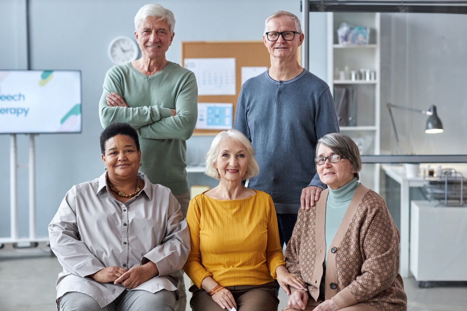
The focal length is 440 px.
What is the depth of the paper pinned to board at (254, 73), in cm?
476.2
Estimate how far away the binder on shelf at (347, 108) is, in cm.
321.1
